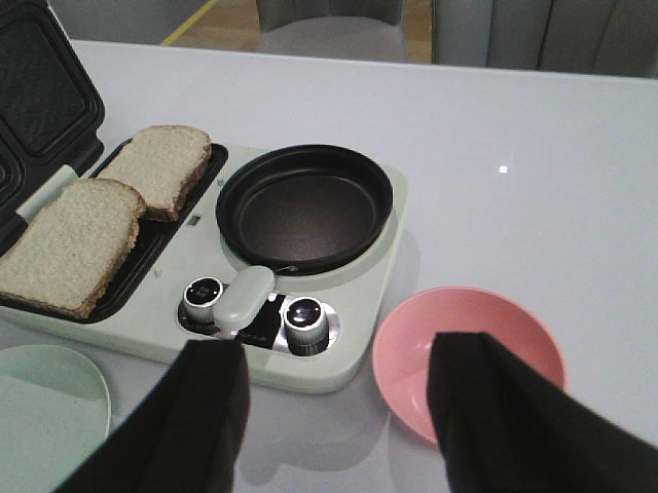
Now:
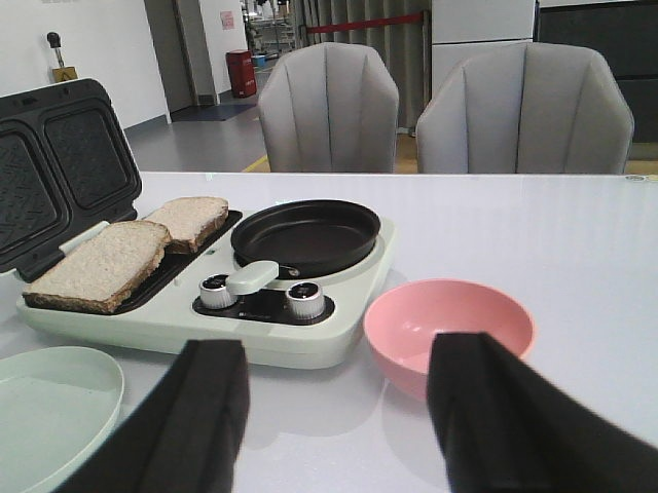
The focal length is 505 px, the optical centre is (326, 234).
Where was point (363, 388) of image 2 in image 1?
[368, 408]
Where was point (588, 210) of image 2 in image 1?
[630, 140]
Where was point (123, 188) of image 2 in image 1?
[82, 117]
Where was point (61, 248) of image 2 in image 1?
[18, 212]
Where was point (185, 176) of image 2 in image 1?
[157, 54]
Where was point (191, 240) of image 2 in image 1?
[170, 208]
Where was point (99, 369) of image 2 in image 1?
[82, 372]
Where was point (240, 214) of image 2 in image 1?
[224, 151]
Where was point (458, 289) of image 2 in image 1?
[479, 300]
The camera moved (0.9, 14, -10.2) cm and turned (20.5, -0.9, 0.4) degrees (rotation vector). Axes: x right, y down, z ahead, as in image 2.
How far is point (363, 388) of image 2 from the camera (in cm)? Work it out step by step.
In image 1: (368, 408)
Lens distortion: small
With the camera's turn undone = (368, 408) rotated by (-20.5, 0.9, -0.4) degrees = (389, 651)
Disparity in y = 651 - 388 = 263 px
Pixels from centre = 651 - 234 = 417 px
Depth = (focal length * move down - pixels from centre * move ahead) / disparity = (505 * 14 - 417 * (-10.2)) / 263 = (7070 - (-4253.4)) / 263 = 11323.4 / 263 = 43.1 cm
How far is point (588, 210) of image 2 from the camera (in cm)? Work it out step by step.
In image 1: (630, 140)
Lens distortion: small
With the camera's turn undone = (630, 140) rotated by (-20.5, 0.9, -0.4) degrees = (640, 320)
Disparity in y = 320 - 210 = 110 px
Pixels from centre = 320 - 234 = 86 px
Depth = (focal length * move down - pixels from centre * move ahead) / disparity = (505 * 14 - 86 * (-10.2)) / 110 = (7070 - (-877.2)) / 110 = 7947.2 / 110 = 72.2 cm
